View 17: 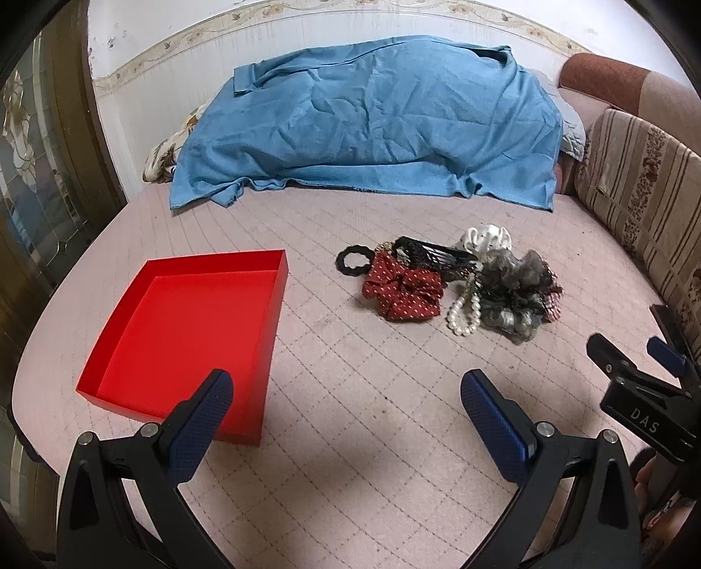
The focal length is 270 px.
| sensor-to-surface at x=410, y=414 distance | 9 inches |
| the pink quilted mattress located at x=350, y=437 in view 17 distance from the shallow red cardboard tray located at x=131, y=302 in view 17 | 13 inches |
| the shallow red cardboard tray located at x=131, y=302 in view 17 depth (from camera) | 11 inches |
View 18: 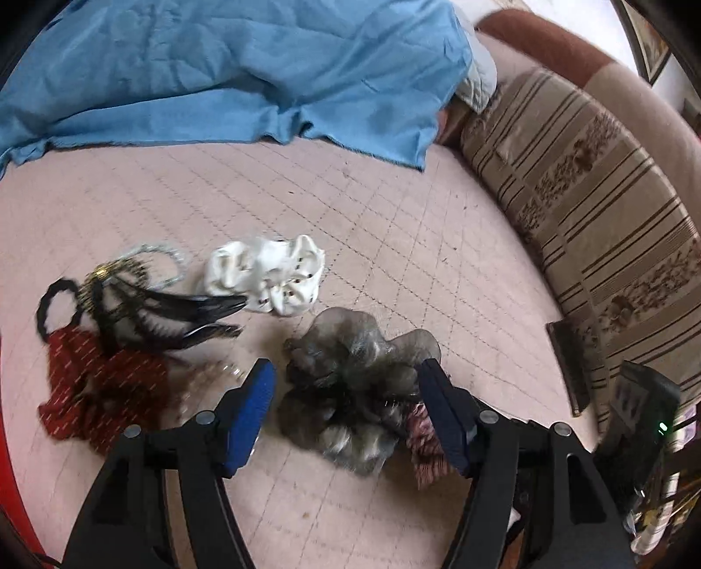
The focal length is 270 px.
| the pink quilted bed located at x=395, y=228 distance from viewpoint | 12 inches |
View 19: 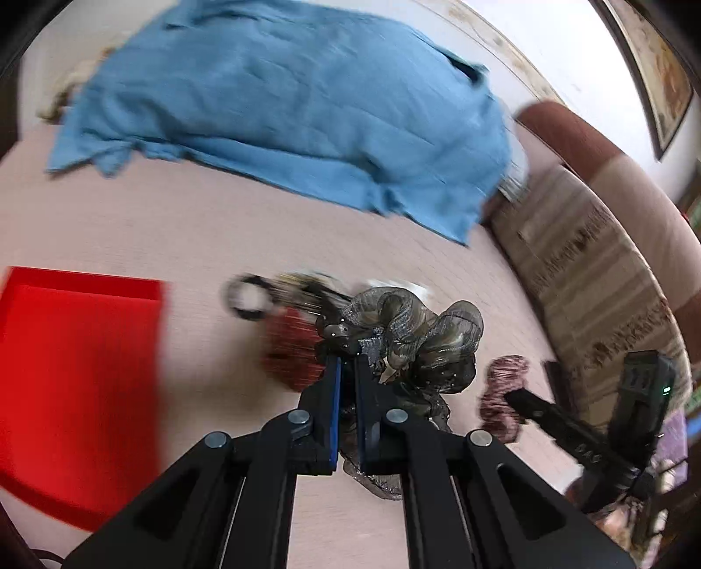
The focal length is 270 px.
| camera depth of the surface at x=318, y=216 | 17 inches |
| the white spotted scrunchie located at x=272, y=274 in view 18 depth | 6 inches |
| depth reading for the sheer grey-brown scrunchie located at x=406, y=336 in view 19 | 5 inches |
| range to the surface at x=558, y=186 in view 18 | 14 inches |
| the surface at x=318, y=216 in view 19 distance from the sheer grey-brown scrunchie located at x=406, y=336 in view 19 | 13 inches |
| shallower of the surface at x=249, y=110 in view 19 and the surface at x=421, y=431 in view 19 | The surface at x=421, y=431 in view 19 |
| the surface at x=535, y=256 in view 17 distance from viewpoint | 9 inches |
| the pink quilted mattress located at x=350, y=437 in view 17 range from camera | 8 inches |
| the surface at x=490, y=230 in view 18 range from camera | 16 inches |
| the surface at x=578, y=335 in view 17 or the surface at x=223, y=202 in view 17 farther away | The surface at x=223, y=202 in view 17 |
